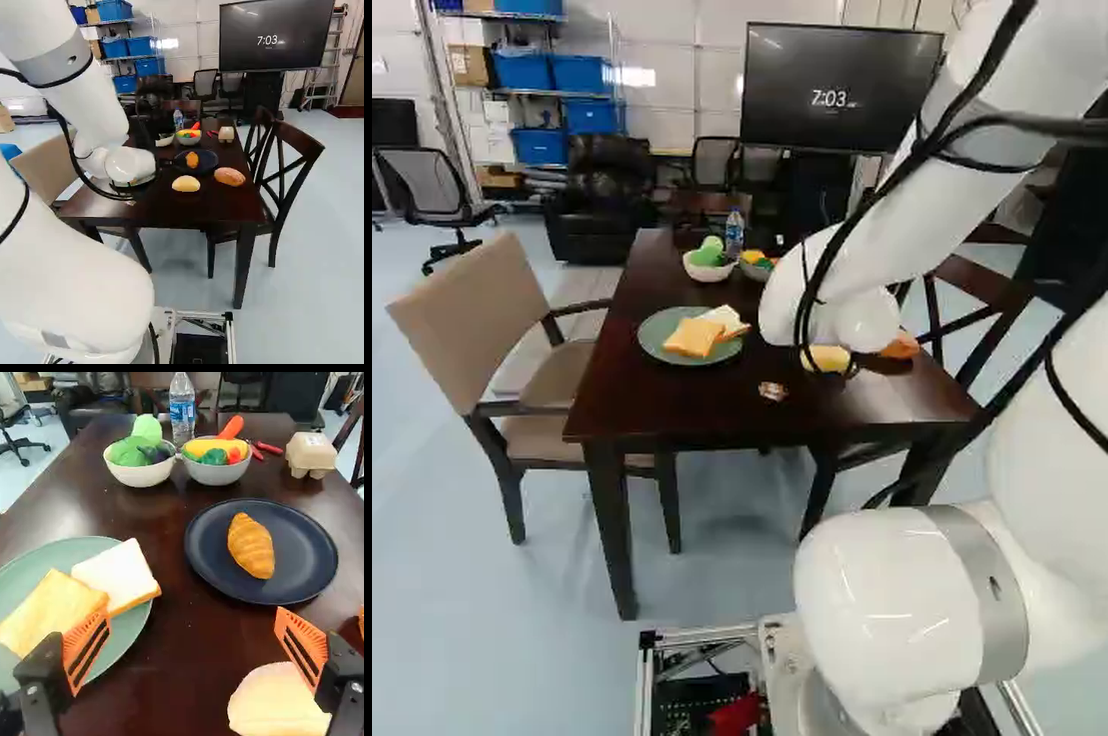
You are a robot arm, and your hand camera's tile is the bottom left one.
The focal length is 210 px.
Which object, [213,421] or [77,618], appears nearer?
[77,618]

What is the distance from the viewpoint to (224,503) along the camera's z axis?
44.7 cm

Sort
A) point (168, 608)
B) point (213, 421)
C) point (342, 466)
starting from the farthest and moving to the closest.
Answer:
point (342, 466)
point (213, 421)
point (168, 608)

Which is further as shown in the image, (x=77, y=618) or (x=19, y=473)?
(x=19, y=473)

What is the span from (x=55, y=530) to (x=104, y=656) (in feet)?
0.984

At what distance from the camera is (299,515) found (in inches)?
16.20

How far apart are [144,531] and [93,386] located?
259.9 centimetres

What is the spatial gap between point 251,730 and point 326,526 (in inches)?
15.52

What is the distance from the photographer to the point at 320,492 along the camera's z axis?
19.38 inches

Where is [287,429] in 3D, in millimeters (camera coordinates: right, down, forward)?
(385, -449, 779)

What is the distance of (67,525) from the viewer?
44.4cm

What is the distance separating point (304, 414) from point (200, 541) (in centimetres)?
310.2

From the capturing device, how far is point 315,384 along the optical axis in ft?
7.780

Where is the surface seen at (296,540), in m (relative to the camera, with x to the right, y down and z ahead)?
(0.211, -0.024, 0.378)

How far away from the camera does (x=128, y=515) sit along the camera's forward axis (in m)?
0.459

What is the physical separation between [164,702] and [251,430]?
0.860m

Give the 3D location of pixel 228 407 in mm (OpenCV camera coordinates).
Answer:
(673, -2081, 3142)

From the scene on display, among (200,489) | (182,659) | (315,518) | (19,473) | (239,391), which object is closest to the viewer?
(182,659)

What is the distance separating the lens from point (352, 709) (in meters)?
0.084

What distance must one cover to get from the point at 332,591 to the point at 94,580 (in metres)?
0.355

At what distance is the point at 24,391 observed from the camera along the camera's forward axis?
2.973 metres

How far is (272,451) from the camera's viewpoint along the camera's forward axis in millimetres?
646

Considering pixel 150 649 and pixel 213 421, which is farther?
pixel 213 421
